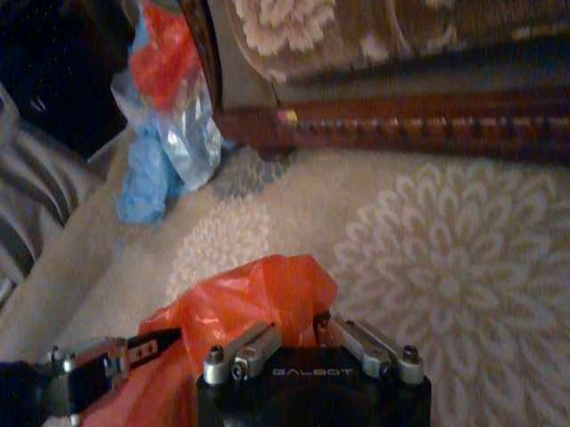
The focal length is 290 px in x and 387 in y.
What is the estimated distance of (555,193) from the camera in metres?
0.48

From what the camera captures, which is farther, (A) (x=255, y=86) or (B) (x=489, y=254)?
(A) (x=255, y=86)

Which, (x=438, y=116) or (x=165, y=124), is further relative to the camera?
(x=165, y=124)

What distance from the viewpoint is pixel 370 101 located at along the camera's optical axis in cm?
55.1

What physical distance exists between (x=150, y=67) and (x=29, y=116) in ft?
4.12

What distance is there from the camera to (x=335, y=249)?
24.68 inches

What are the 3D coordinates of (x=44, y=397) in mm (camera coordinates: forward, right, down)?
(218, -183, 101)

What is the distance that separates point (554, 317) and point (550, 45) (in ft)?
0.89

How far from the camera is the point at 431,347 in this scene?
0.45 meters

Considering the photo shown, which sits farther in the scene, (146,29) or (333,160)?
(146,29)

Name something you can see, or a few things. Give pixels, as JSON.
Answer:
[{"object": "bag", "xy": [254, 297]}]

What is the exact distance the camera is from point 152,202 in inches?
38.63

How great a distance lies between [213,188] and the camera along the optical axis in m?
0.98

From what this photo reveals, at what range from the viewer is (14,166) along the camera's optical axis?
1277mm

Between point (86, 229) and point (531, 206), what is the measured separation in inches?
59.66

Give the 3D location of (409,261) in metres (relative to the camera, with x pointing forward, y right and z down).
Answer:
(0.537, 0.225, 0.059)

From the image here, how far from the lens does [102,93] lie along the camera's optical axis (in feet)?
5.74

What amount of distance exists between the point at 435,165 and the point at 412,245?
15.9 cm
